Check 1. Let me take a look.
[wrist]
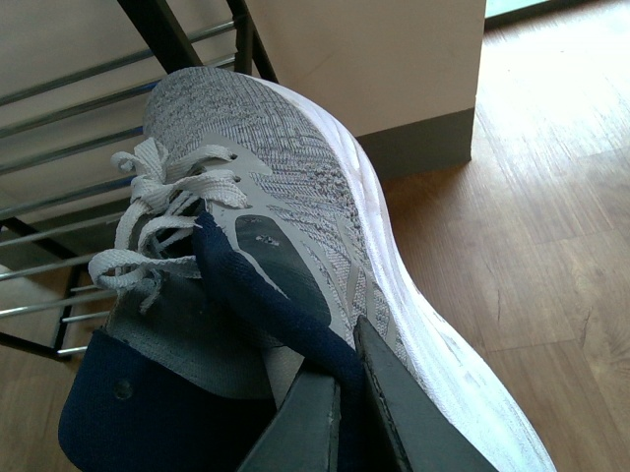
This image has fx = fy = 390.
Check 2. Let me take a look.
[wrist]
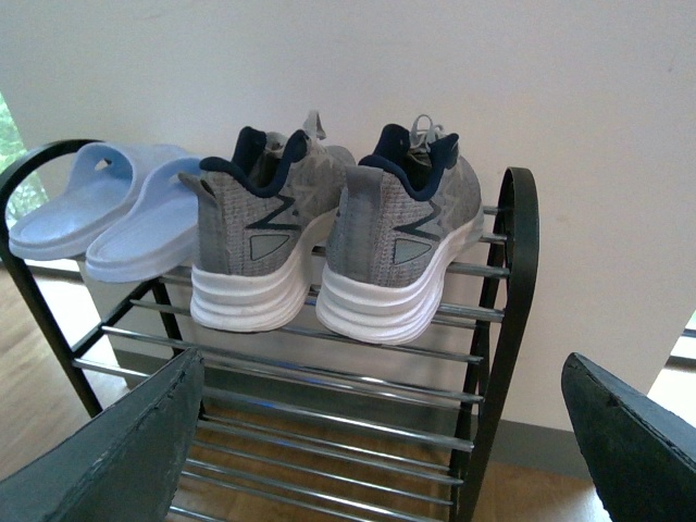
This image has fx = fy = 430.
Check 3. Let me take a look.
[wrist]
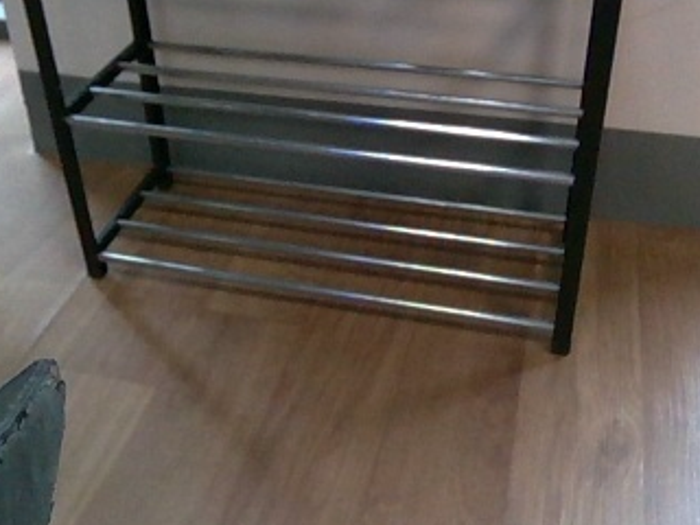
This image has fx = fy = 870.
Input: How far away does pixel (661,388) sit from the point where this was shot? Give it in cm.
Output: roughly 80.8 cm
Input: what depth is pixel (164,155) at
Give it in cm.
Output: roughly 106.7 cm
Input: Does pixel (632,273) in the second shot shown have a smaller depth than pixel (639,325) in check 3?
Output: yes
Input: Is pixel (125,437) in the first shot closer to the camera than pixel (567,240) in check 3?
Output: yes
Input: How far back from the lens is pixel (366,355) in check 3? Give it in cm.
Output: roughly 85.8 cm
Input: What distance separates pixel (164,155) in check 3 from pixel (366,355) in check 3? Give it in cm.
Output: roughly 38.9 cm
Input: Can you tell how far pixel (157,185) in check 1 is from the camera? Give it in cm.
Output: roughly 14.3 cm
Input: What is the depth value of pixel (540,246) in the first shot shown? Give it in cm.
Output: roughly 61.4 cm
